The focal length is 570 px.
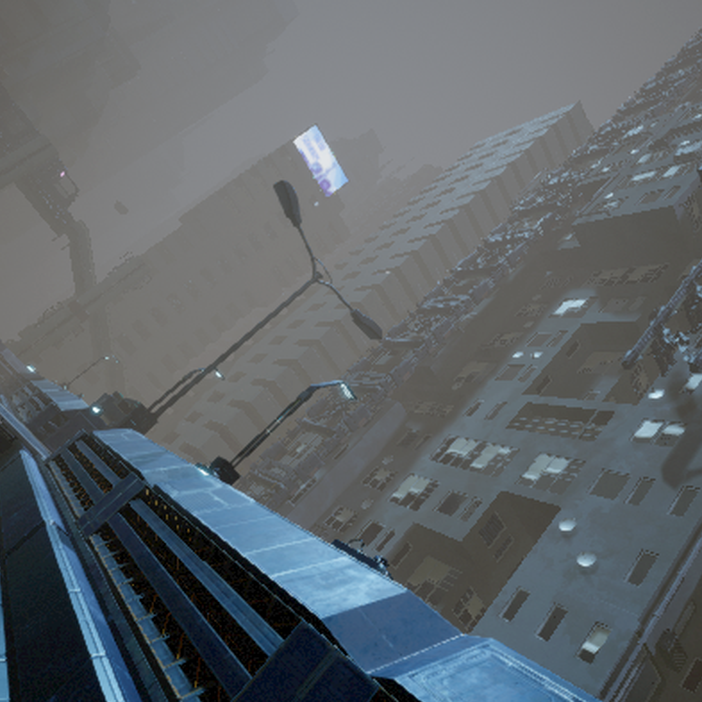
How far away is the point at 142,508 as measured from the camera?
7.97 meters

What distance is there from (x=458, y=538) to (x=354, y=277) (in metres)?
46.3

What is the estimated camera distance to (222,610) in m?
5.42

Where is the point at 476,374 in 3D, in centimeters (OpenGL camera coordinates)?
(731, -151, -3412)

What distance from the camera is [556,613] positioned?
61.8 ft

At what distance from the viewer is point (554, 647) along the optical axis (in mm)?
17754

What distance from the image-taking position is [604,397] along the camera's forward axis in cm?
2869

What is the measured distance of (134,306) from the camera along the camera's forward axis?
74286mm

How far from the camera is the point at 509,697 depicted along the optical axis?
3446 mm

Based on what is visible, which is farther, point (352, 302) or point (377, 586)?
point (352, 302)

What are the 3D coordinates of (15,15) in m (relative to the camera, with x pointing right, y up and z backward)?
(-38.52, 38.14, -65.92)

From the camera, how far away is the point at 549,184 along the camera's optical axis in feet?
152

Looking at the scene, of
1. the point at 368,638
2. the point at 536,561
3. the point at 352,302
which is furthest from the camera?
the point at 352,302

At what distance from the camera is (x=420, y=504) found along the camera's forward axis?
27.0 m

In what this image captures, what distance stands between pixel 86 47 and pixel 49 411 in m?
69.3

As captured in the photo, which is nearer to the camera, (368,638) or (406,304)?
(368,638)

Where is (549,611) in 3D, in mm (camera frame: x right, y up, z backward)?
(6582, -8759, -18919)

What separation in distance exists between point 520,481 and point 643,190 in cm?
2045

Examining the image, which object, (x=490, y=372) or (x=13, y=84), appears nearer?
(x=490, y=372)

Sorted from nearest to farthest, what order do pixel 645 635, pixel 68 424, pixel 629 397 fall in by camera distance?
pixel 645 635 → pixel 68 424 → pixel 629 397

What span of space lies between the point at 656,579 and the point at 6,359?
45732 mm

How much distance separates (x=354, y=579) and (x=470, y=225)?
62764 mm

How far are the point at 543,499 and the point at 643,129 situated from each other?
31.9 m
